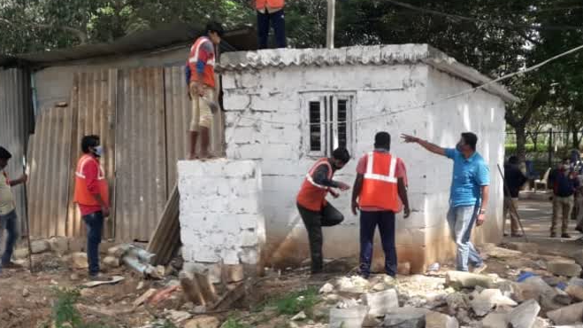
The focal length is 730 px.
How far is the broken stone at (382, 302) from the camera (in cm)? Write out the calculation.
Edge pixels: (367, 306), (398, 300)
True size ~ 27.0 cm
Size in pixels = sqrt((398 - 367)**2 + (306 - 300)**2) = 32 px
Distance from the camera = focal length * true size / size in pixels = 730 * 27.0 / 32 = 615.9 cm
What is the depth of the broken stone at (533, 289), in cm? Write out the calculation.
Edge pixels: (515, 288), (553, 288)
True size ~ 33.4 cm
Size in pixels = 553 - 515 = 38 px
Distance from the camera = focal length * true size / size in pixels = 730 * 33.4 / 38 = 641.6 cm
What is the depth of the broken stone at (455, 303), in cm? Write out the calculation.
Edge pixels: (446, 303), (467, 298)
True size ~ 18.1 cm
Size in pixels = sqrt((467 - 446)**2 + (303 - 298)**2) = 22 px
Distance from the camera = focal length * true size / size in pixels = 730 * 18.1 / 22 = 600.6 cm
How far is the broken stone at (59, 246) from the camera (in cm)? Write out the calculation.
Edge pixels: (49, 243), (69, 243)
True size ~ 27.6 cm
Size in pixels = 69 - 49 = 20 px
Distance from the camera = focal length * true size / size in pixels = 730 * 27.6 / 20 = 1007.4 cm
